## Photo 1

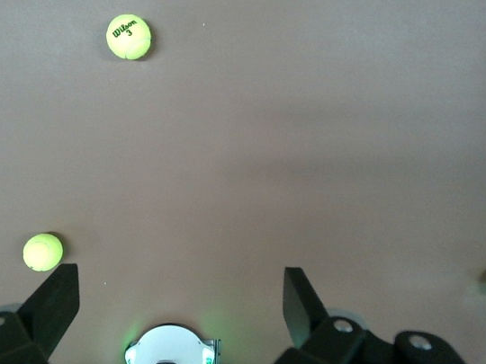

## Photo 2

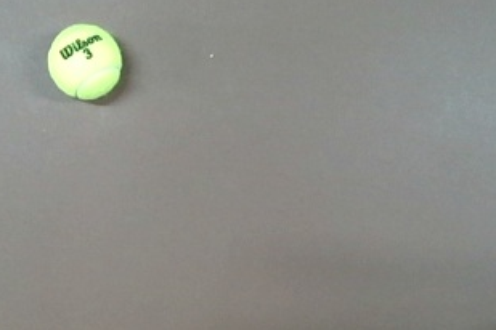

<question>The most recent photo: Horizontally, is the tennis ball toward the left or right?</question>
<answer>Left</answer>
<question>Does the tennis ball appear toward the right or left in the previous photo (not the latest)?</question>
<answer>Left</answer>
